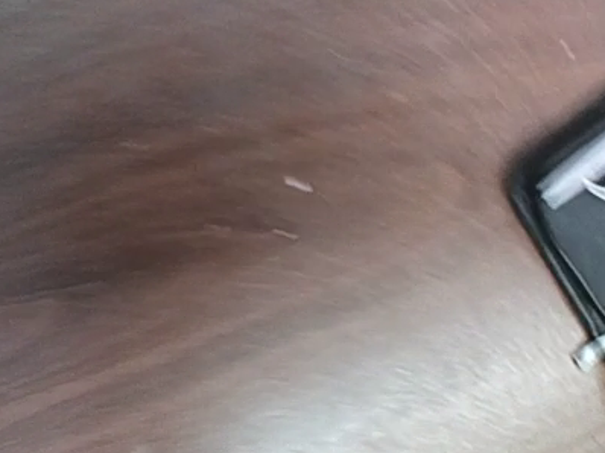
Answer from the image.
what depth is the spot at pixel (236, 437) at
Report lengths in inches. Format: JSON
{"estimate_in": 8}

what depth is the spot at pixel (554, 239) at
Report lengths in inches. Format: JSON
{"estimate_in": 9}

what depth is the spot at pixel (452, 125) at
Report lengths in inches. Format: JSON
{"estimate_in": 9}

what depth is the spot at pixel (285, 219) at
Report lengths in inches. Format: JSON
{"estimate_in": 8}

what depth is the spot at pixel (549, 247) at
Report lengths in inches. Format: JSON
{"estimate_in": 9}

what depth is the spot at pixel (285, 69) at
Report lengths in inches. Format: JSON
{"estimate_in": 8}

